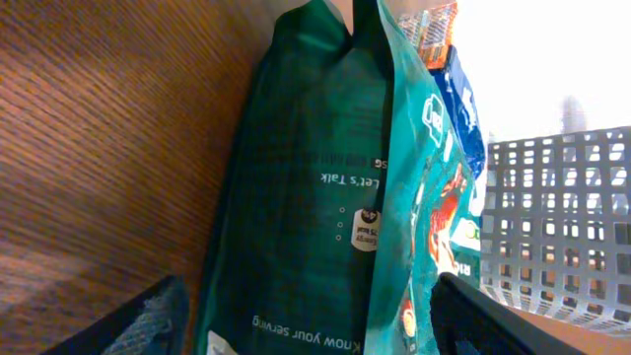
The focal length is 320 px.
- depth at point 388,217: 3.4 in.
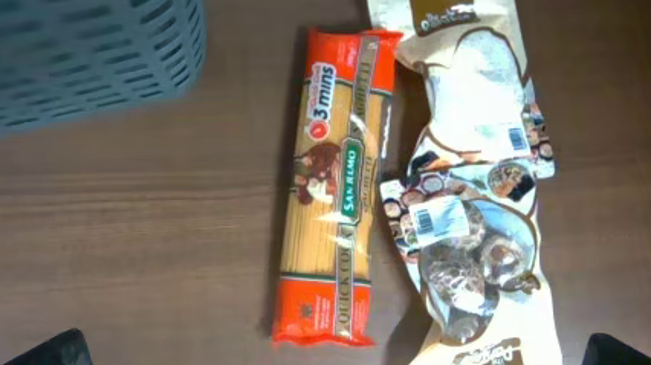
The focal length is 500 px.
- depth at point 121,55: 13.2 in.
